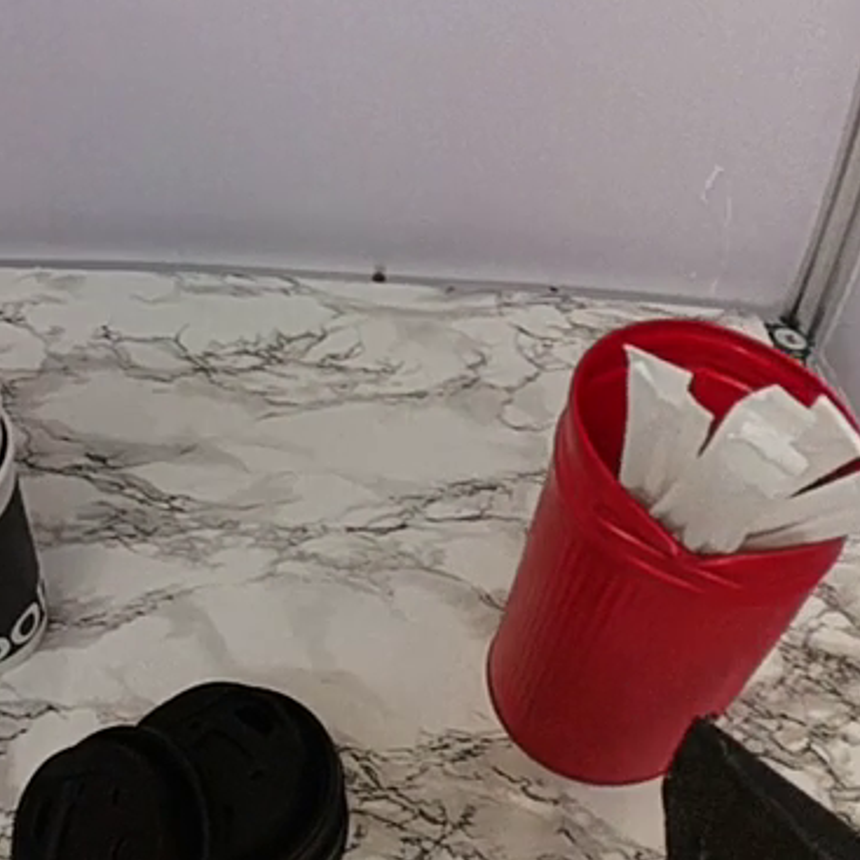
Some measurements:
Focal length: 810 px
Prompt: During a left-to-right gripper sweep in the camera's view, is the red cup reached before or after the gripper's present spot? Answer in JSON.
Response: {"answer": "after"}

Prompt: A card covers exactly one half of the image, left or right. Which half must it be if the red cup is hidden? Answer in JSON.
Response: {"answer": "right"}

